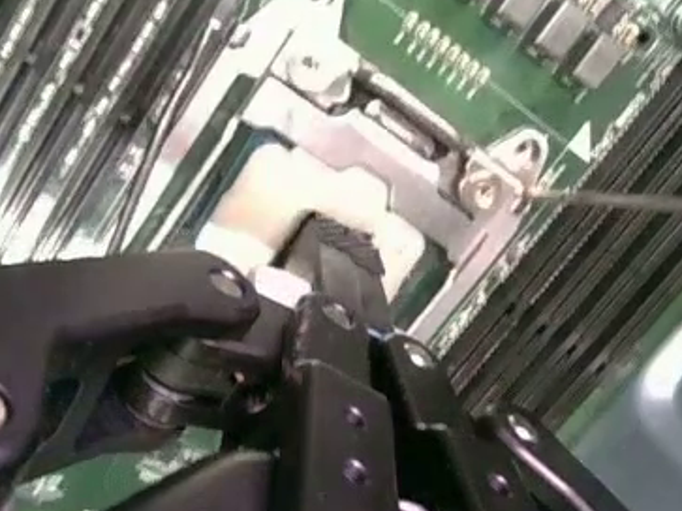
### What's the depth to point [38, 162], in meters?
0.148

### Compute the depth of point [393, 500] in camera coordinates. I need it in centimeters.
8.4

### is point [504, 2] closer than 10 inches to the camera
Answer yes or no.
yes

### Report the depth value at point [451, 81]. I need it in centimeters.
16.1

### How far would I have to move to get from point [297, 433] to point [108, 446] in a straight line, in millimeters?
33

